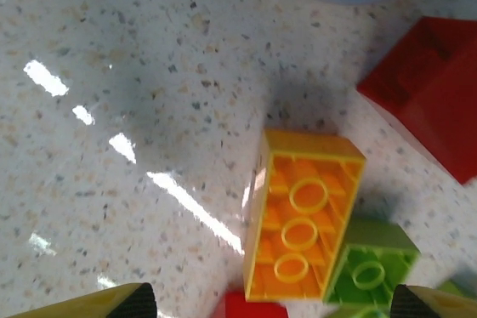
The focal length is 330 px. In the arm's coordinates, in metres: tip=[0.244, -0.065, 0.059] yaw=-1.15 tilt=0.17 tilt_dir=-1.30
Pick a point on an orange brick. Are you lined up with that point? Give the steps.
Orange brick: pixel (303, 228)
Where the gripper would land: (258, 234)
Error right in the picture ~ 0.015 m
Error up in the picture ~ 0.002 m
Picture right, in the arm's axes = (cos(yaw), sin(yaw)) = (cos(-1.15), sin(-1.15)) = (0.408, -0.913)
Picture up, in the arm's axes = (-sin(yaw), cos(yaw)) = (0.913, 0.408)
Move = error right * picture right + error up * picture up = 0.015 * (0.408, -0.913) + 0.002 * (0.913, 0.408) = (0.008, -0.013) m
New position = tip + move = (0.244, -0.065) + (0.008, -0.013) = (0.252, -0.078) m
Distance to move = sqrt(0.008**2 + (-0.013)**2) = 0.015 m
Lined up (within 0.02 m)? 0.015 < 0.02, so yes
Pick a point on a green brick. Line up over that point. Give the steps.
Green brick: pixel (371, 267)
Where the gripper would land: (258, 234)
Error right in the picture ~ 0.044 m
Error up in the picture ~ -0.021 m
Picture right, in the arm's axes = (cos(yaw), sin(yaw)) = (cos(-1.15), sin(-1.15)) = (0.408, -0.913)
Picture up, in the arm's axes = (-sin(yaw), cos(yaw)) = (0.913, 0.408)
Move = error right * picture right + error up * picture up = 0.044 * (0.408, -0.913) + (-0.021) * (0.913, 0.408) = (-0.001, -0.049) m
New position = tip + move = (0.244, -0.065) + (-0.001, -0.049) = (0.243, -0.114) m
Distance to move = sqrt((-0.001)**2 + (-0.049)**2) = 0.049 m
Lined up before the move (within 0.02 m)? 0.049 >= 0.02, so no
